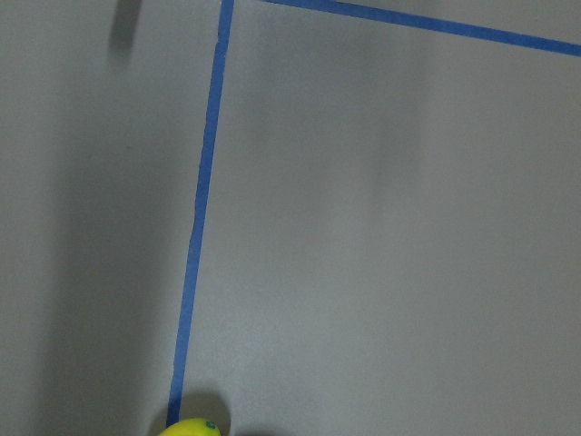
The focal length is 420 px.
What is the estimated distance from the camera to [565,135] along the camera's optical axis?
363 mm

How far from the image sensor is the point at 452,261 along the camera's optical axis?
36.1cm

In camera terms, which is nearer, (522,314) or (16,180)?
(16,180)

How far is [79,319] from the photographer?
343 millimetres

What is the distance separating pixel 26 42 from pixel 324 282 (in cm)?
30.8

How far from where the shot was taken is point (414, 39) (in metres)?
0.351

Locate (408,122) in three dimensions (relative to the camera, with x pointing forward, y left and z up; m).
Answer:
(0.354, -0.099, 0.080)

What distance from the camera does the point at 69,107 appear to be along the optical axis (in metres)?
0.335

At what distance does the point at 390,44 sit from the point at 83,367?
0.369 meters

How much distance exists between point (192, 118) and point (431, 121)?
0.200 metres

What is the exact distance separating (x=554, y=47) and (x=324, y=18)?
0.200m

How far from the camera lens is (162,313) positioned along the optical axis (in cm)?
34.7

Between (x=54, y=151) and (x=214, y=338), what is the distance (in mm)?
199

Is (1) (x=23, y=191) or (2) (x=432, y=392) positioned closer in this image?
(1) (x=23, y=191)

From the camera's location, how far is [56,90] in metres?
0.333

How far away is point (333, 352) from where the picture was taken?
0.358 m

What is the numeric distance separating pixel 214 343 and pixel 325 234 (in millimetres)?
130

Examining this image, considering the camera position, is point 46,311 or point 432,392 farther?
point 432,392

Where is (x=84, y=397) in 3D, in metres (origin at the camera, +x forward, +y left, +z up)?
(0.346, 0.171, -0.149)

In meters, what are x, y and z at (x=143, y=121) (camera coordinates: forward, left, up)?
(0.339, 0.119, 0.077)

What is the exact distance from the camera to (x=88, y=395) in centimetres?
34.6
